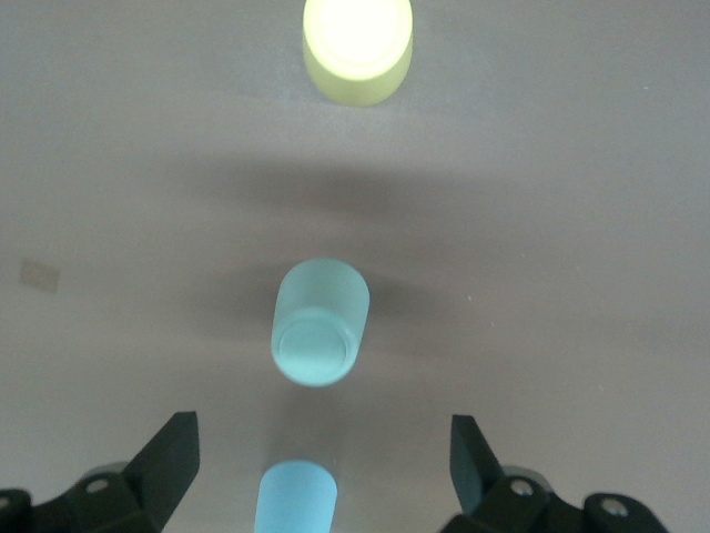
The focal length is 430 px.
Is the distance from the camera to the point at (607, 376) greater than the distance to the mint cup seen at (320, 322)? yes
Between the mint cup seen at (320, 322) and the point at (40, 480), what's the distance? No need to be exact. roughly 355 millimeters
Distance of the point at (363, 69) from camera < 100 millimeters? no
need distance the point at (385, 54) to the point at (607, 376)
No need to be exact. The distance is about 333 millimeters.
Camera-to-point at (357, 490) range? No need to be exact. Approximately 415 millimeters.
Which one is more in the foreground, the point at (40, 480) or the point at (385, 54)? That would be the point at (385, 54).
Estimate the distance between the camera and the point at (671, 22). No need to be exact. Somewhere near 295 millimeters.
